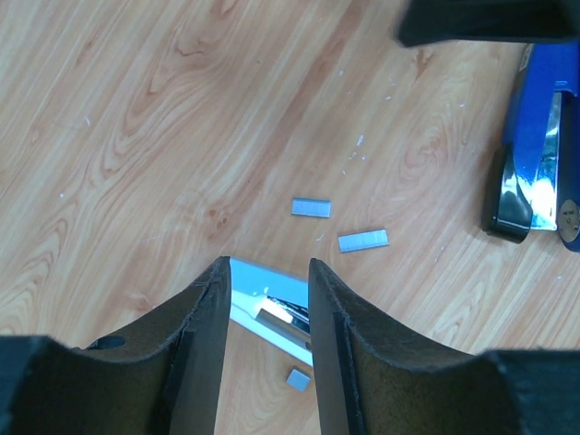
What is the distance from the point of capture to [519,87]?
280mm

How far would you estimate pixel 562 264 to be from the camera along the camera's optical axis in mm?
292

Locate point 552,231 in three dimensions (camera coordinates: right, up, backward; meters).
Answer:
(0.189, -0.010, -0.293)

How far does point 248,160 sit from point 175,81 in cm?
8.8

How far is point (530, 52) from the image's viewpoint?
27.6cm

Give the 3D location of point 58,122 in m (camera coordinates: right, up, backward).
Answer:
(-0.191, 0.079, -0.319)

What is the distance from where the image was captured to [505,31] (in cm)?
15.8

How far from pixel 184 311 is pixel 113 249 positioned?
25.1 cm

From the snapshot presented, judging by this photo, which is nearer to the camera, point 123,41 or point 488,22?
point 488,22

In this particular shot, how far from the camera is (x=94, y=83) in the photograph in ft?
1.044

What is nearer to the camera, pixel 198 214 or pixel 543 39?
pixel 543 39

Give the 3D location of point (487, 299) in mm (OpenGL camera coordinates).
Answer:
(143, -60, -294)

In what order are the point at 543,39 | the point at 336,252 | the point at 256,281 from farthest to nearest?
the point at 336,252
the point at 256,281
the point at 543,39

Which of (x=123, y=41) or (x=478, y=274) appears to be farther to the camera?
(x=123, y=41)

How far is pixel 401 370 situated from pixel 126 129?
31.9cm

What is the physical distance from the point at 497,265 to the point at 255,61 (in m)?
0.237

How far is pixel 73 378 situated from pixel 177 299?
6.5 cm

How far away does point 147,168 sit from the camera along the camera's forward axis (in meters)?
0.313

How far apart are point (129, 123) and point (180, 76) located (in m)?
0.055

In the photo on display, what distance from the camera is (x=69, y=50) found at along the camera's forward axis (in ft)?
1.051

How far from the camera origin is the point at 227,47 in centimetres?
31.2

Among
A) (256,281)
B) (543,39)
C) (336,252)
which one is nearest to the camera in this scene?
(543,39)

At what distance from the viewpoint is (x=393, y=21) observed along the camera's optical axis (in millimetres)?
305
